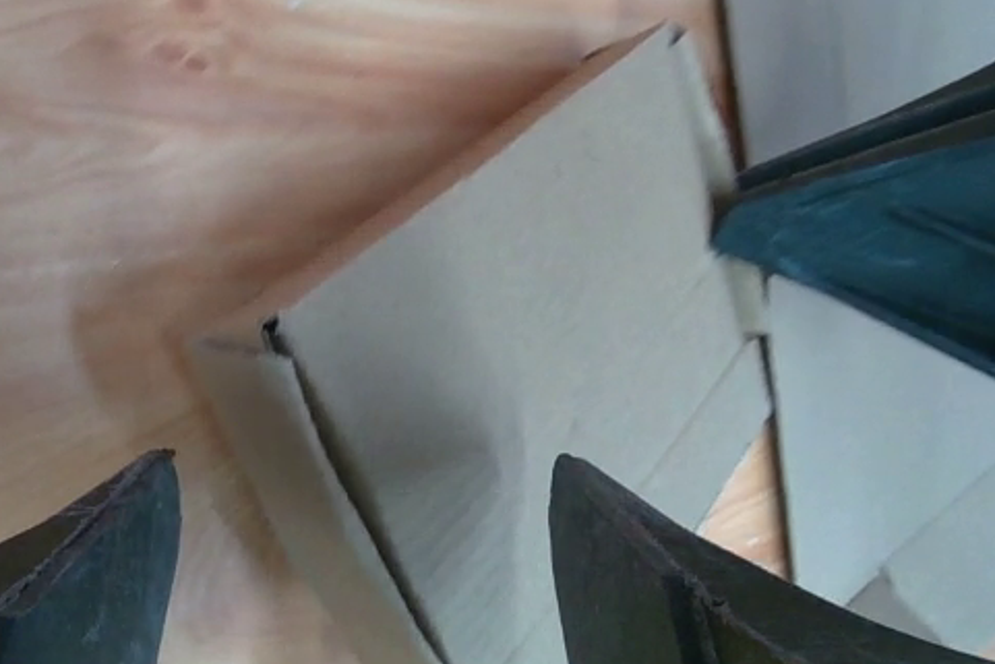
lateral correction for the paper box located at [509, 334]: Right.
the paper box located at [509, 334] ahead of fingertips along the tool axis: 1.0 in.
